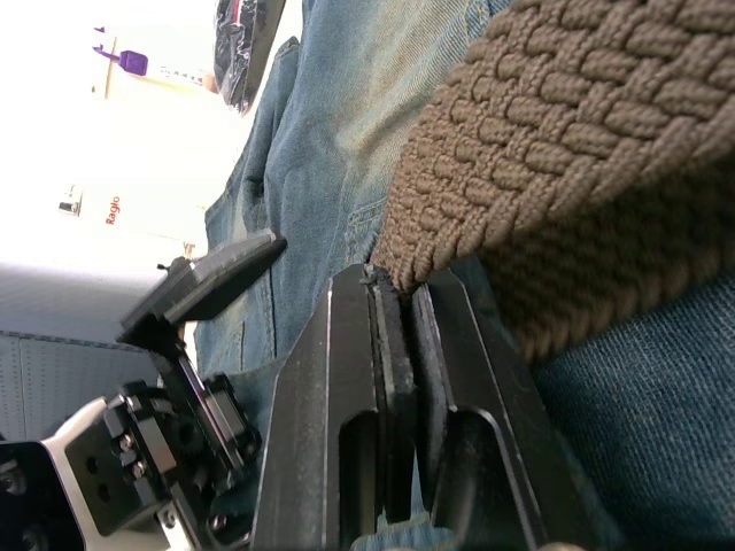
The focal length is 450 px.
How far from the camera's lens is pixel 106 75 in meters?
0.659

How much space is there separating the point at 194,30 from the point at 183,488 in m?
0.659

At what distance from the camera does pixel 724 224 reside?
78 mm

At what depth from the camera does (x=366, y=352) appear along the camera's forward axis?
6.4 centimetres

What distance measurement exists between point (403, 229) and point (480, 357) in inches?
1.08

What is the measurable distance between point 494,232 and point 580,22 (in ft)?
0.108

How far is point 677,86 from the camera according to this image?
2.24 inches

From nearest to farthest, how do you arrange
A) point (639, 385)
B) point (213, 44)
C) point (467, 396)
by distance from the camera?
point (467, 396), point (639, 385), point (213, 44)

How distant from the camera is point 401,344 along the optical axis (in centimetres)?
6.6

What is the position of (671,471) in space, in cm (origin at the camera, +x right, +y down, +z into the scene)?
(5.6, 3.7, 8.1)

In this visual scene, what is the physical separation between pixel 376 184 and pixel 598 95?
0.150m

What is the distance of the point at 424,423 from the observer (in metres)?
0.064

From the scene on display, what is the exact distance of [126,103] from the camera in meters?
0.669

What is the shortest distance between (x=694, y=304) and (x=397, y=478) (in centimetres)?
6.3

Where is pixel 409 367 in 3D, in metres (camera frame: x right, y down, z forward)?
(0.006, 0.014, 0.063)

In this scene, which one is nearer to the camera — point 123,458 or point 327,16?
point 123,458

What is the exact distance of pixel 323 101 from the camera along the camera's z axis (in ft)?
0.880

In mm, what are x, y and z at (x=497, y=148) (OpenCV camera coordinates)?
(20, -19, 69)

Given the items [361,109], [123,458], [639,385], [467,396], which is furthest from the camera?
[361,109]

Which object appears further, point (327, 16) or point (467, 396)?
point (327, 16)

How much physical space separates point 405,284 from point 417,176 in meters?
0.020

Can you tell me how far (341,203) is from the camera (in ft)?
0.776

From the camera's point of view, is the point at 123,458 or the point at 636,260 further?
the point at 123,458
